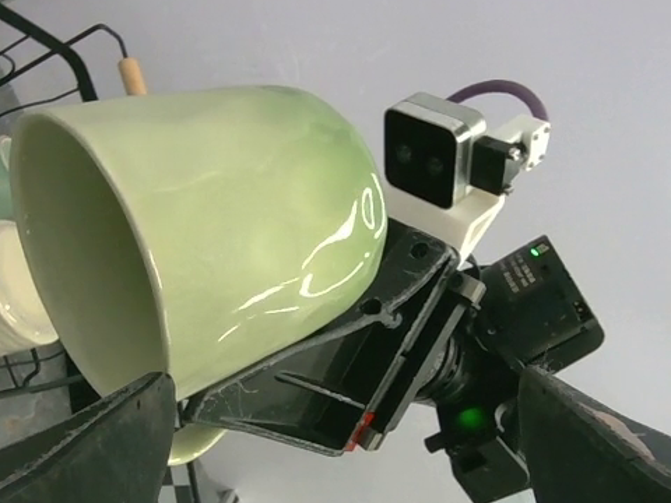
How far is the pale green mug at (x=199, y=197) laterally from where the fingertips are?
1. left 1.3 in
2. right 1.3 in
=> 1
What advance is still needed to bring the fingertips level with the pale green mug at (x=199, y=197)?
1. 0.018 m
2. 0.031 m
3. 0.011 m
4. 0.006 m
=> 2
